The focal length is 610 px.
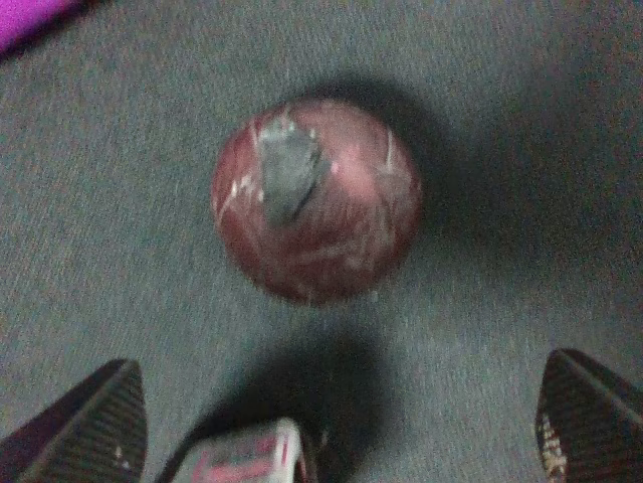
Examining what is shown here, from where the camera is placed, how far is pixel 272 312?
0.199 meters

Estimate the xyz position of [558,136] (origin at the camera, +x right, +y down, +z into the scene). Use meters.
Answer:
(0.074, -0.035, 0.197)

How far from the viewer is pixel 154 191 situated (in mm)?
196

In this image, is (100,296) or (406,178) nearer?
(406,178)

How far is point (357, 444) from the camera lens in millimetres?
202

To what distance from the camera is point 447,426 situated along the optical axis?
20.2 cm

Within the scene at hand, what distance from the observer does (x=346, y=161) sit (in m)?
0.144

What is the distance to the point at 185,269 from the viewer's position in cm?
19.8

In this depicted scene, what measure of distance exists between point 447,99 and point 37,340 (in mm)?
153

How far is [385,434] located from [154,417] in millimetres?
76

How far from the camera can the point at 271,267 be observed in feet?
0.494

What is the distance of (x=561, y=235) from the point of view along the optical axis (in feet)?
0.653

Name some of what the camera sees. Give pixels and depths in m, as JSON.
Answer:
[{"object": "dark maroon ball", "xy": [316, 201], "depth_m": 0.143}]

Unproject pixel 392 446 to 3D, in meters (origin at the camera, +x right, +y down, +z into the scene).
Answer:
(0.022, 0.066, 0.202)

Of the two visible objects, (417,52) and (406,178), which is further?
(417,52)

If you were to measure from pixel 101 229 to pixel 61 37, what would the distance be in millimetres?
61

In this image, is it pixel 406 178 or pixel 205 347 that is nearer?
pixel 406 178

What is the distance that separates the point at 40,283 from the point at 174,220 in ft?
0.154
